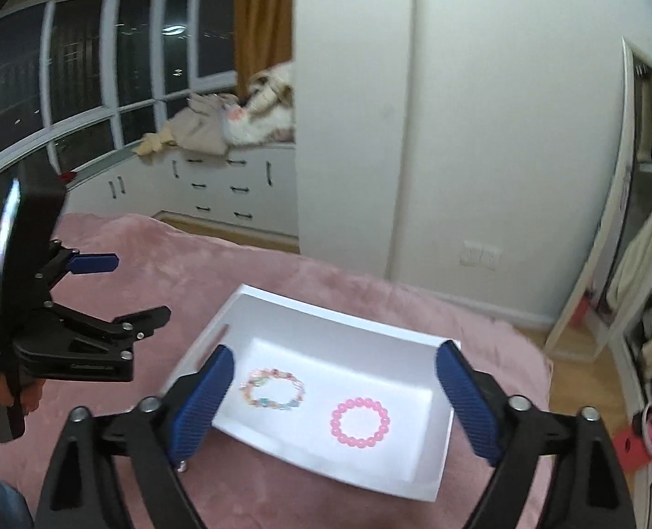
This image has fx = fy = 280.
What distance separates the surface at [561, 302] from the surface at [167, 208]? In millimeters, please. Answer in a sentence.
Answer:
As the crow flies, the surface at [561, 302] to the surface at [167, 208] is 2605 millimeters.
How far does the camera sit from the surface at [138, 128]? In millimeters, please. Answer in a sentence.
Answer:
The picture puts the surface at [138, 128] at a depth of 2054 millimeters.
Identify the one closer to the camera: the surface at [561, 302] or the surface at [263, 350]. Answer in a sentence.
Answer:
The nearer to the camera, of the surface at [561, 302] and the surface at [263, 350], is the surface at [263, 350].
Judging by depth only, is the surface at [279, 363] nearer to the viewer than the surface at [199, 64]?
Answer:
Yep
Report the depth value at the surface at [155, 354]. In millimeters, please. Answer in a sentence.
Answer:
The camera is separated from the surface at [155, 354] by 389 millimeters.
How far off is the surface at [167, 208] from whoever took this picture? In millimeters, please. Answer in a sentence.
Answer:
Looking through the camera, the surface at [167, 208] is about 1925 millimeters away.
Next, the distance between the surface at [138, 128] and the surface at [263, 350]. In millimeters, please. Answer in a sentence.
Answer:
Going straight from the surface at [138, 128] to the surface at [263, 350] covers 2800 millimeters.
